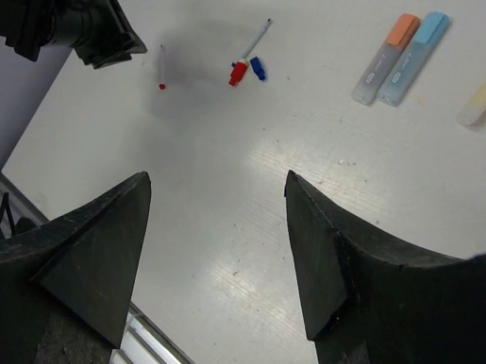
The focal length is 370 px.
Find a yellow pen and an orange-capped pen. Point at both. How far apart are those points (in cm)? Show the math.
Yellow pen: pixel (484, 92), depth ≈ 36.5 cm
Orange-capped pen: pixel (403, 31), depth ≈ 42.2 cm
Offset across the image ≈ 9.4 cm
Depth offset = 42.2 - 36.5 = 5.7 cm
Total distance = √(offset across the image² + depth offset²) = √(9.4² + 5.7²) = 11.0 cm
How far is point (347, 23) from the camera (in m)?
0.48
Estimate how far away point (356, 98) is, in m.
0.43
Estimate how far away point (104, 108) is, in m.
0.65
